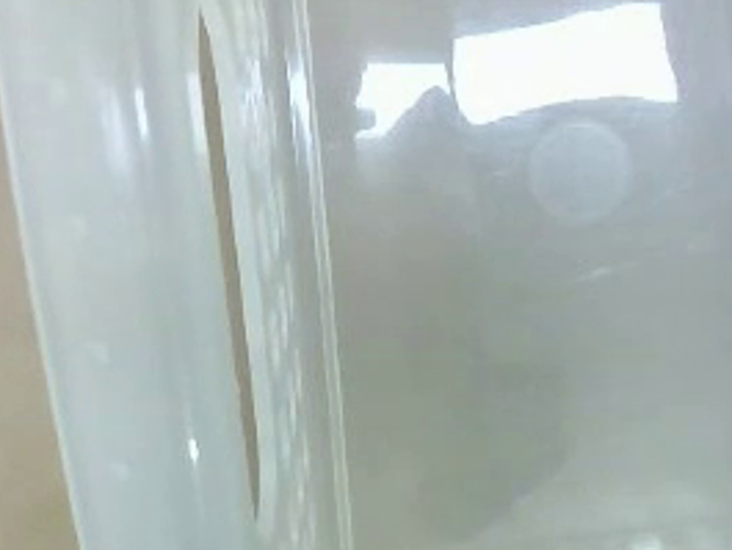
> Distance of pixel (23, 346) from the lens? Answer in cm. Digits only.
18.0
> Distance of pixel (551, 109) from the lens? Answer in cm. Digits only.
18.7
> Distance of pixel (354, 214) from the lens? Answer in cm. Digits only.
19.0
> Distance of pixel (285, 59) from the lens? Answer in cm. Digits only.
17.9
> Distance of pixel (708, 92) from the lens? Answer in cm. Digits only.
18.7
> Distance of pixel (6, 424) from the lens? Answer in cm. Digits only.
18.4
